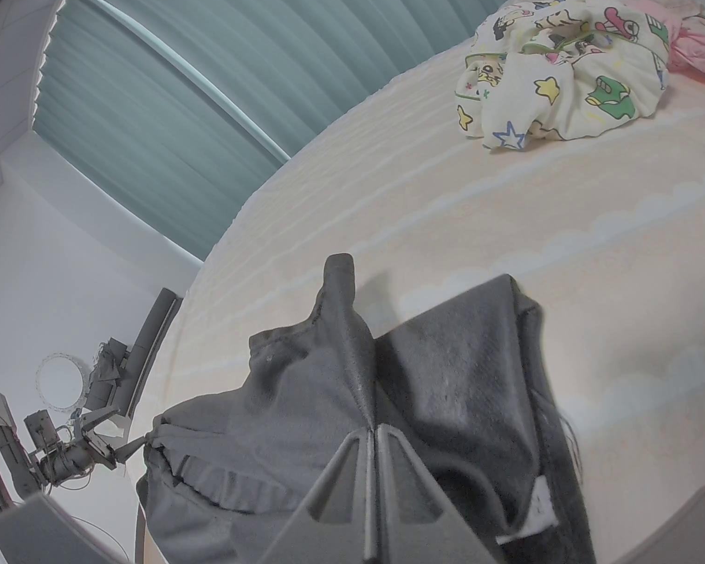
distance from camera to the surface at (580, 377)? Somewhere near 0.06 m.
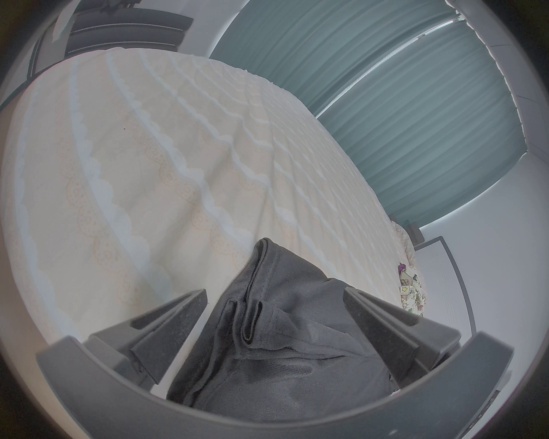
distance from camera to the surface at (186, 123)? Somewhere near 0.15 m.
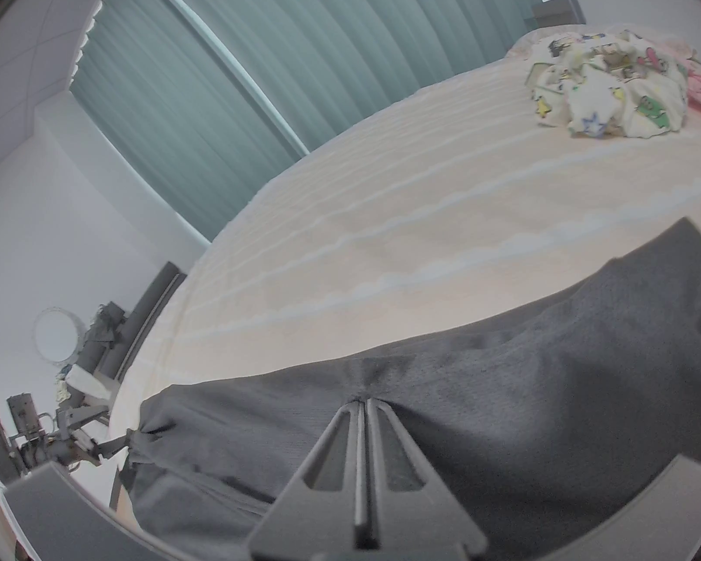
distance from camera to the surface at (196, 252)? Somewhere near 2.10 m.
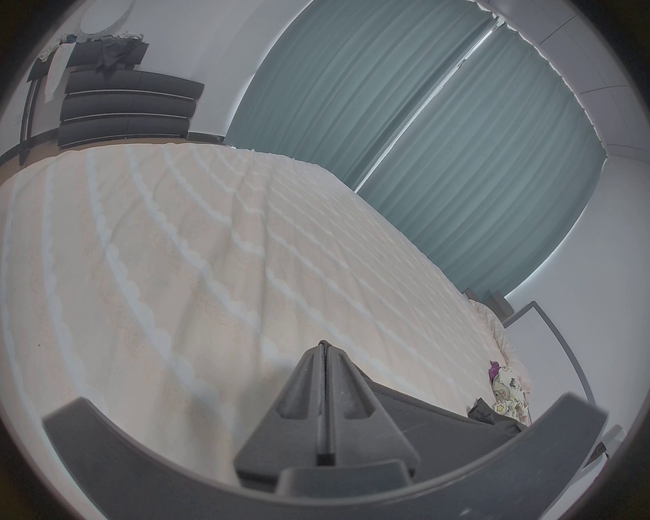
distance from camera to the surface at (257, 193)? Somewhere near 0.35 m.
